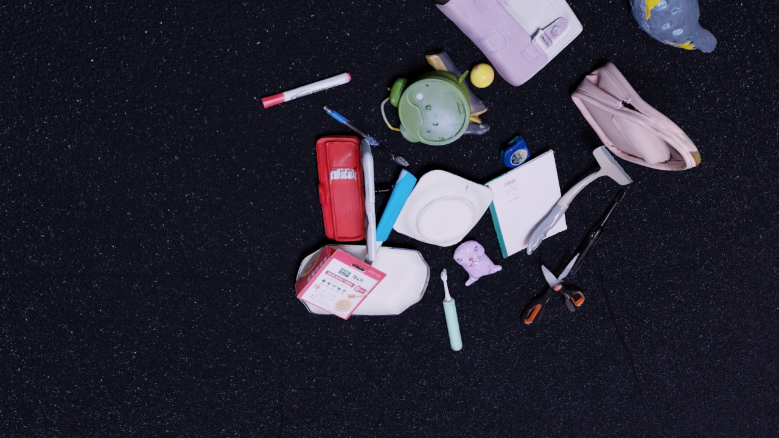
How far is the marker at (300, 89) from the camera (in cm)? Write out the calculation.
Edges: (262, 104), (351, 76)
True size across the line of sight ≈ 14.7 cm
Size in pixels = sqrt((351 - 262)^2 + (104 - 76)^2) = 93 px
Focal length ≈ 560 px
Distance from the camera = focal length * true size / size in pixels = 560 * 14.7 / 93 = 88.5 cm
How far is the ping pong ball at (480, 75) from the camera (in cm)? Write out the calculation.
Edges: (482, 62), (482, 88)
True size across the line of sight ≈ 4.3 cm
Size in pixels = 88 - 62 = 26 px
Distance from the camera = focal length * true size / size in pixels = 560 * 4.3 / 26 = 92.6 cm
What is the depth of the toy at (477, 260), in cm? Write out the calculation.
Edges: (466, 241), (483, 276)
True size across the line of sight ≈ 7.9 cm
Size in pixels = sqrt((483 - 466)^2 + (276 - 241)^2) = 39 px
Distance from the camera = focal length * true size / size in pixels = 560 * 7.9 / 39 = 113.4 cm
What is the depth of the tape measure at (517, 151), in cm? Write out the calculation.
Edges: (502, 161), (526, 143)
True size across the line of sight ≈ 5.7 cm
Size in pixels = sqrt((526 - 502)^2 + (161 - 143)^2) = 30 px
Distance from the camera = focal length * true size / size in pixels = 560 * 5.7 / 30 = 106.4 cm
